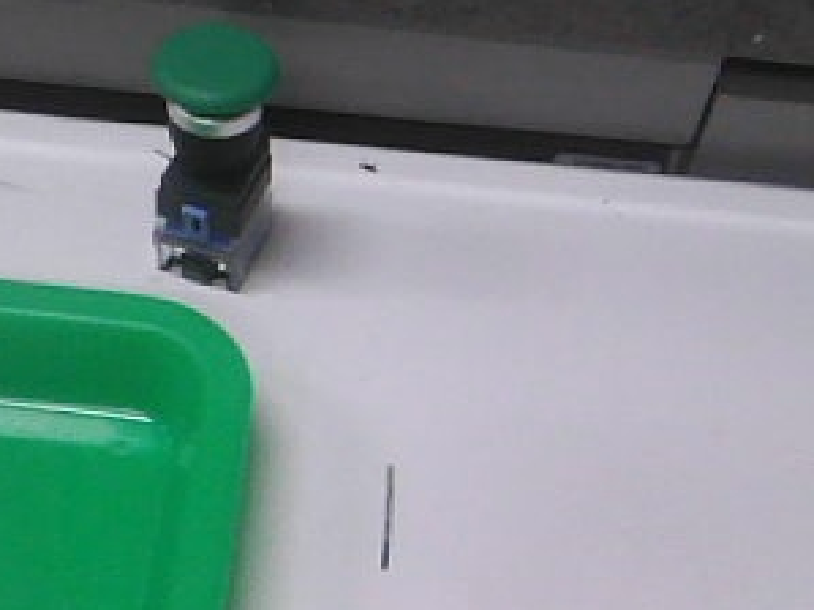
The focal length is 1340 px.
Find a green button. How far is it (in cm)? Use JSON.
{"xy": [219, 69], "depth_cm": 39.6}
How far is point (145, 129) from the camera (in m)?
0.493
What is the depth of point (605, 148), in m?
0.501
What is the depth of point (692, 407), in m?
0.427
